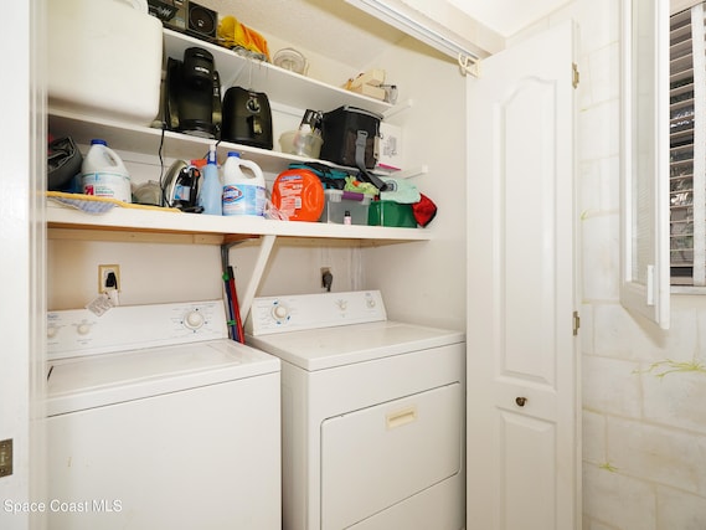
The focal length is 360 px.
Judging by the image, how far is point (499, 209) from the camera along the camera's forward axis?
5.36ft

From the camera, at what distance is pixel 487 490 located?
1.65 meters

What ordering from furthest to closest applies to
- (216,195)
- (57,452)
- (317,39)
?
(317,39) → (216,195) → (57,452)

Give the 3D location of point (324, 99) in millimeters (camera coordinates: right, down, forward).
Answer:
(-166, -958, 2073)

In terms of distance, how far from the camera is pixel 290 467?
142 centimetres

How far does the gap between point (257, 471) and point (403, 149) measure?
1888 mm

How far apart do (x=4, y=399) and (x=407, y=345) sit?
1.30 meters

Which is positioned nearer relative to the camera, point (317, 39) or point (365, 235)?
point (365, 235)

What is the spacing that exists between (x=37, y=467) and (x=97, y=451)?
0.24 metres

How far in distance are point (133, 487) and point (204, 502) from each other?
22 centimetres

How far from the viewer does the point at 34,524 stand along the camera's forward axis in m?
0.69

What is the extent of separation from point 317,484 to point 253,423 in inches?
13.8

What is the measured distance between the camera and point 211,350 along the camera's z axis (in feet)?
4.77

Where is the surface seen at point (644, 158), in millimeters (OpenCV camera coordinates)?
(931, -341, 1147)

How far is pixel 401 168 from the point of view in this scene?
2261 millimetres

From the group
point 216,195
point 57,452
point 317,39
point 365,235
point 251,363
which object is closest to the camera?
point 57,452

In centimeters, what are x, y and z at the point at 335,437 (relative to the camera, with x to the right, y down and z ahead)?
(-7, 66, 137)

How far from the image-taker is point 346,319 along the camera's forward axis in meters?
2.09

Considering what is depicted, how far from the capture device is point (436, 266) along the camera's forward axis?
2044 mm

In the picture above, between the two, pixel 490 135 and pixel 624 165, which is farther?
pixel 490 135

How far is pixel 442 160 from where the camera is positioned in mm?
2011

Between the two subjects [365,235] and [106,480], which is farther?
[365,235]

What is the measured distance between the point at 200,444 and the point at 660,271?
1448 millimetres
